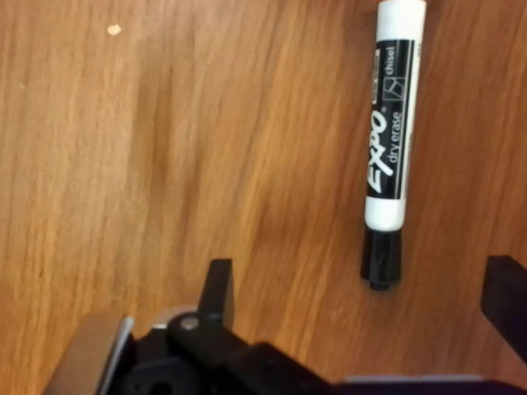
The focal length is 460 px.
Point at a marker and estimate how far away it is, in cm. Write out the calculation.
Location: (391, 138)
Edge pixels: (368, 141), (411, 145)
Size in the image = sqrt((411 - 368)**2 + (145 - 141)**2) = 43 px
Physical size ~ 1.8 cm
Distance = focal length * physical size / size in the image = 460 * 1.8 / 43 = 19.3 cm
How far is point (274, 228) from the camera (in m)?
0.211
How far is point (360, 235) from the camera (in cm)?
21.1
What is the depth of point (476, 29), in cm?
19.3
